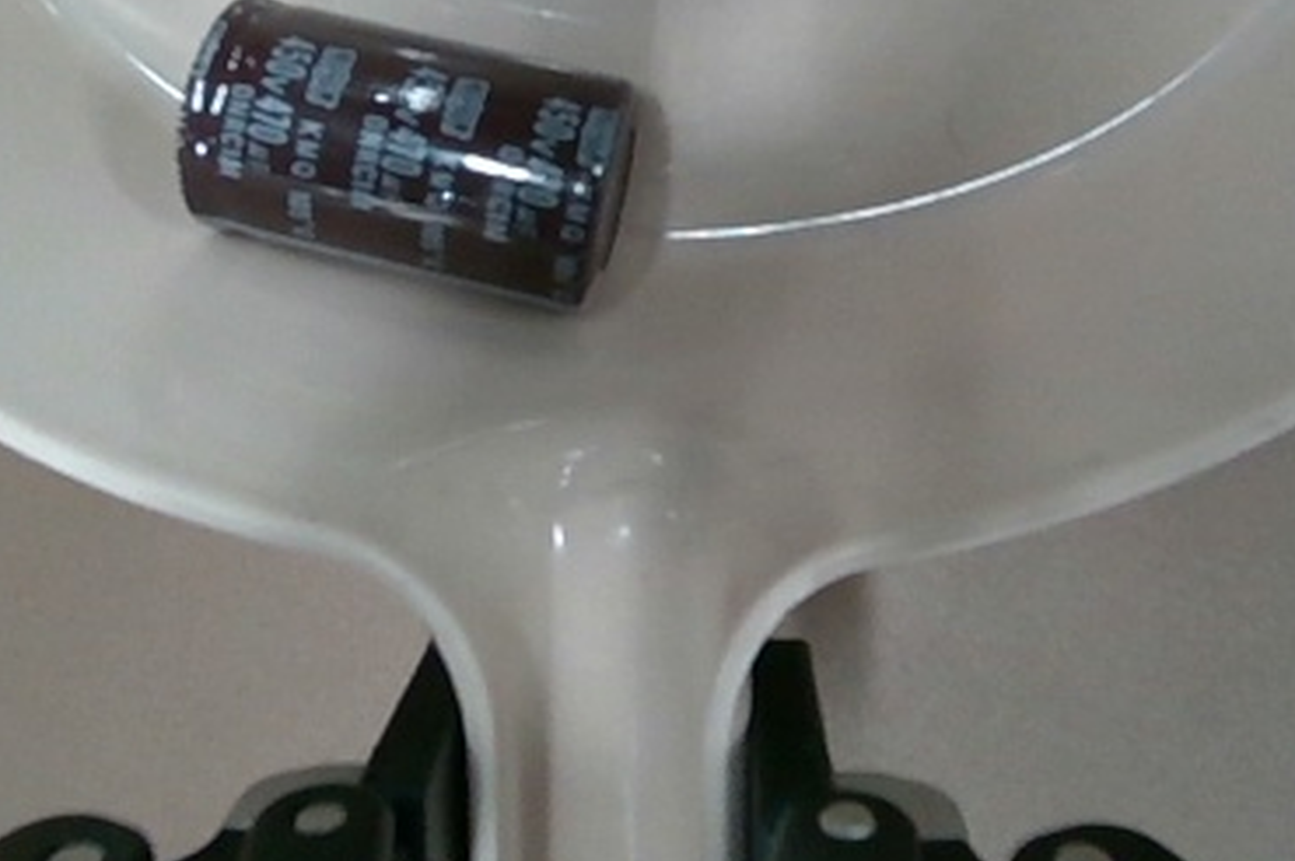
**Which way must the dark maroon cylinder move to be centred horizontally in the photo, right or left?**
right

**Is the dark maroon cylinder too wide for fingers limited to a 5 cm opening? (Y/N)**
N

